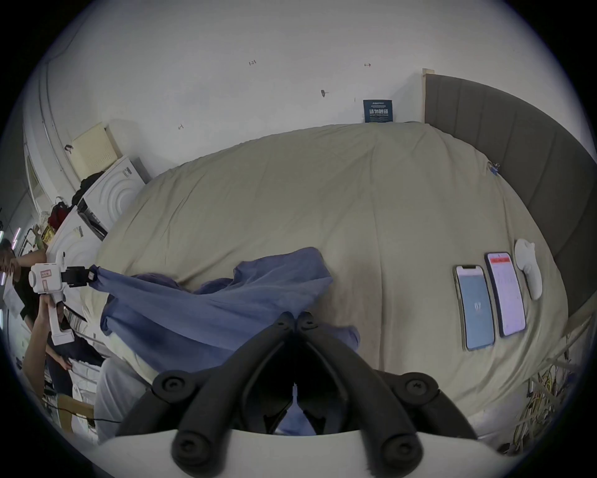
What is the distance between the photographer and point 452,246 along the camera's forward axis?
244 mm

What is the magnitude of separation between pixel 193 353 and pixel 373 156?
63.4cm

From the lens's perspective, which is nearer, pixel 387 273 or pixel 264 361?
pixel 264 361

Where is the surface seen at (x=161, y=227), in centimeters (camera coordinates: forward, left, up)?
(49.4, 47.6, 4.2)

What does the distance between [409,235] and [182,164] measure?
4.632 ft

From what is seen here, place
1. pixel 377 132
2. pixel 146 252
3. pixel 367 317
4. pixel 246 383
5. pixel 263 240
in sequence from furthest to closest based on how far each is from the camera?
pixel 377 132
pixel 146 252
pixel 263 240
pixel 367 317
pixel 246 383

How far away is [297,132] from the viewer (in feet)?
2.69

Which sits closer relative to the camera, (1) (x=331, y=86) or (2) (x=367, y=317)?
(2) (x=367, y=317)

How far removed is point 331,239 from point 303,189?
17.7 cm

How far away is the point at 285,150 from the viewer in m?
0.65

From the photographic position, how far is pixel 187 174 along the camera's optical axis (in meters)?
0.80

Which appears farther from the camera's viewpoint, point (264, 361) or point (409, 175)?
point (409, 175)

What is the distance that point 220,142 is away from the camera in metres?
1.01

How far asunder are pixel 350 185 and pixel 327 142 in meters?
0.33

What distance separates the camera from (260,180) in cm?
51.5

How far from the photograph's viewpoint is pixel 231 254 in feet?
1.13

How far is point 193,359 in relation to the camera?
0.629 ft

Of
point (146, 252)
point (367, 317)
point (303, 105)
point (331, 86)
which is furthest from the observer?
point (303, 105)

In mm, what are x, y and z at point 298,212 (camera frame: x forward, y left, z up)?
(380, 1, 58)

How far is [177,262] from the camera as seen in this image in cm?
36.6

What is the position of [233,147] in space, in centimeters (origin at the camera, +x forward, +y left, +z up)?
(92.0, 39.0, 55.3)

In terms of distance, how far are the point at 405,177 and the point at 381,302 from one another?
32.8 centimetres

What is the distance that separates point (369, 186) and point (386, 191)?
0.139 feet
